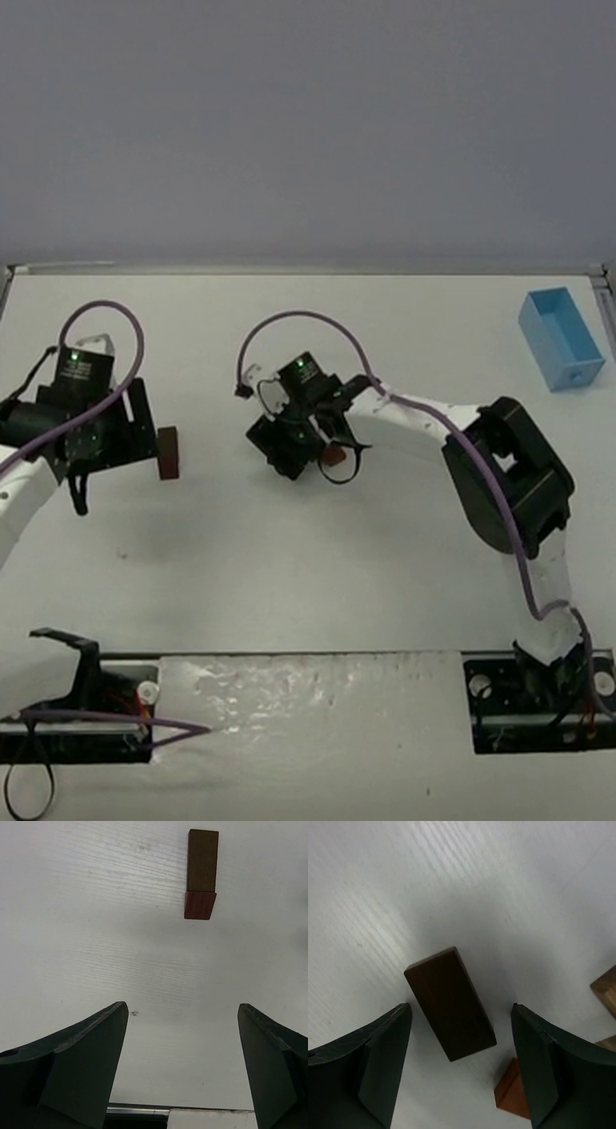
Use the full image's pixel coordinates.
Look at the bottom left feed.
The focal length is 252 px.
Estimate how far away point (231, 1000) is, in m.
0.320
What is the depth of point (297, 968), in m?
0.320
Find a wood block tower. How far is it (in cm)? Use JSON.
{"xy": [201, 876], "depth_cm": 25.0}
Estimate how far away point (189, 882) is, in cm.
25.0
